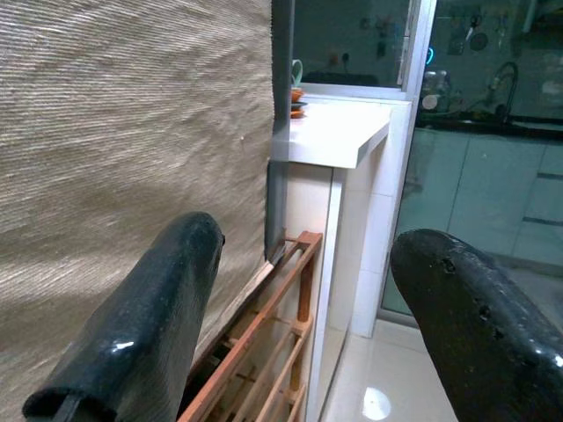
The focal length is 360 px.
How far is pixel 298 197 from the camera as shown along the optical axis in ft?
1.991

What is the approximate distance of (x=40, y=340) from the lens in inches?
6.50

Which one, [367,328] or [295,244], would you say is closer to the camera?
[295,244]

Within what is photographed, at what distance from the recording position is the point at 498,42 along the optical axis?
3.330ft

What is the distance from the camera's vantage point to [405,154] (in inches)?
38.17

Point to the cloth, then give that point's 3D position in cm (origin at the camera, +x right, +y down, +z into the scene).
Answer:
[124, 105], at (-8.1, -5.4, 18.6)

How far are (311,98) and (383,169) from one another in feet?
0.948

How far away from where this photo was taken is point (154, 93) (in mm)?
204

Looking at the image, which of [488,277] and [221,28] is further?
[221,28]

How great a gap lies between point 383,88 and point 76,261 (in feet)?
3.076

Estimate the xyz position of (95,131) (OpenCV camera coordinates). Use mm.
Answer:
(-89, -37, 173)

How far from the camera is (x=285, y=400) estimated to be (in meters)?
0.671

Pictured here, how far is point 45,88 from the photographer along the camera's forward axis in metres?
0.149

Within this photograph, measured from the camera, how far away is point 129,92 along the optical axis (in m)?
0.188

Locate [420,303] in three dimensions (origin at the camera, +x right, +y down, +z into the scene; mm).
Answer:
(36, 24, 87)

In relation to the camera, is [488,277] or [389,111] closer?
[488,277]

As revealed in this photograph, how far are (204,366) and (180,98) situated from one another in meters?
0.246
